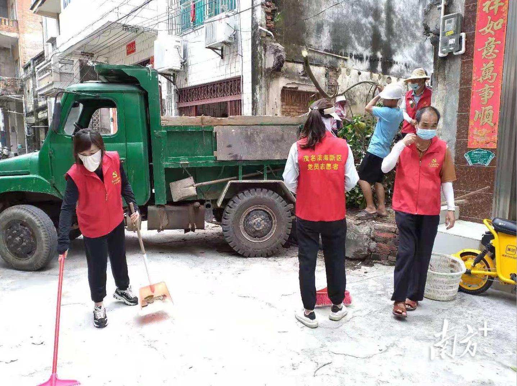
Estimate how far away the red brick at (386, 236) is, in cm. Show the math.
Opposite edges: (374, 235), (397, 236)
Actual span ≈ 26.5 cm
Span in pixels = √((397 − 374)² + (236 − 235)²) = 23 px
Focal length ≈ 390 px
Depth = focal length × actual span ÷ span in pixels = 390 × 26.5 ÷ 23 = 449.3 cm
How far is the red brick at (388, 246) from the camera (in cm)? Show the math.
Opposite edges: (376, 247), (397, 246)
Actual span ≈ 25.4 cm
Span in pixels = √((397 − 376)² + (247 − 246)²) = 21 px
Depth = focal length × actual span ÷ span in pixels = 390 × 25.4 ÷ 21 = 471.7 cm
